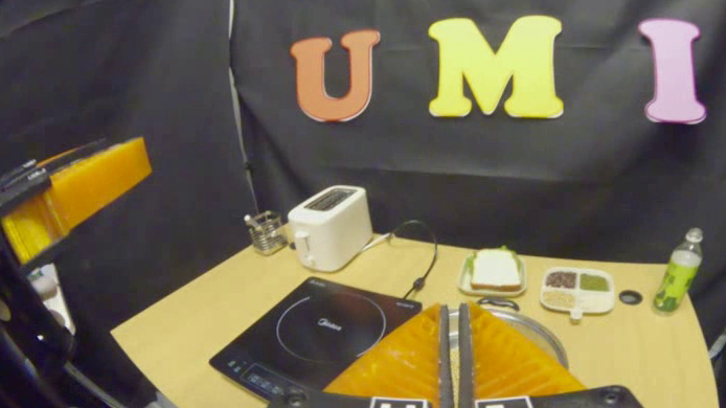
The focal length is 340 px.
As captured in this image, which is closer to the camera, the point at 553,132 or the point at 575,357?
the point at 575,357

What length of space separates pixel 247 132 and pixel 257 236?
47.8cm

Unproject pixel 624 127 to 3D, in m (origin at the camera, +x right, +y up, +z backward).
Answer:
(0.612, 0.203, -0.601)

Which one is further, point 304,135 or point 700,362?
point 304,135

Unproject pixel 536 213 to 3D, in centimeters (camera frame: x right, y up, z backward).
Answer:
(45.5, -3.7, -80.6)

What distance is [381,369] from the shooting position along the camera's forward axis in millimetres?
99

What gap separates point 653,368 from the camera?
0.337m

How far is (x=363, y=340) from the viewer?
522 mm

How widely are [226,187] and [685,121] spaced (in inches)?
52.71

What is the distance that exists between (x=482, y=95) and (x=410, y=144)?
0.252 m

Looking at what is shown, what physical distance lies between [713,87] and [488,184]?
0.694 m

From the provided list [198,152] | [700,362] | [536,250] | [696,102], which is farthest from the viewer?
[198,152]

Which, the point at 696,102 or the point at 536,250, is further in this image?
the point at 536,250

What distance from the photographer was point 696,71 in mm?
433

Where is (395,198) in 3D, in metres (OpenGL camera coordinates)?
(0.097, 0.019, -0.991)

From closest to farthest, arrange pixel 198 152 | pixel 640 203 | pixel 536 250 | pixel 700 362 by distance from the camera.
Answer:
pixel 700 362, pixel 640 203, pixel 536 250, pixel 198 152

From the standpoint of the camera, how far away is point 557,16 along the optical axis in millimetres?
595

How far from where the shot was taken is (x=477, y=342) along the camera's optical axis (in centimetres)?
10.8

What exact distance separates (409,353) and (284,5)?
1.127 metres

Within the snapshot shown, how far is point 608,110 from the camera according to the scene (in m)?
0.610

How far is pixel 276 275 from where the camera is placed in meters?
0.786

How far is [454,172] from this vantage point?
0.876 meters

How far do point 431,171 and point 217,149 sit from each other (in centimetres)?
68.5
